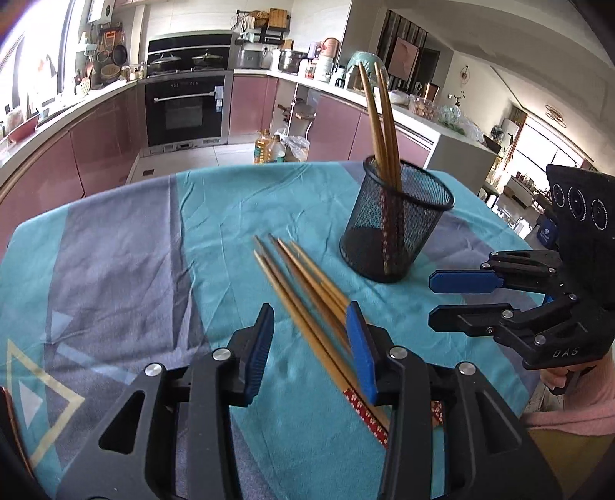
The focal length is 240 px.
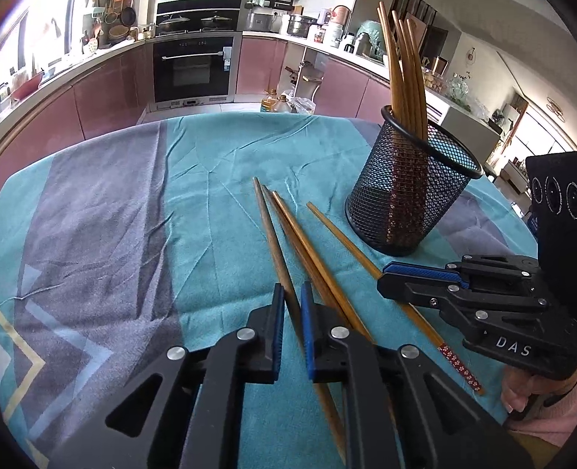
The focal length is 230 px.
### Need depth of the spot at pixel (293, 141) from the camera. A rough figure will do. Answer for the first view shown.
1.6 metres

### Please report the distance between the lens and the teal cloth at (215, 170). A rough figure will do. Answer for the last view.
0.2 metres

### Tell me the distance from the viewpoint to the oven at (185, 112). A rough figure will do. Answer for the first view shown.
1.7 metres

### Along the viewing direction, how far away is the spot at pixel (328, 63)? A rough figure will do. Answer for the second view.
1.0 metres

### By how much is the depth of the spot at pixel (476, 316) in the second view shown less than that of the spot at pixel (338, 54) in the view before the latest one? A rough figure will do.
1.2 metres

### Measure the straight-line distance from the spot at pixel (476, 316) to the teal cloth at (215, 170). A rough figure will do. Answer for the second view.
0.2 metres

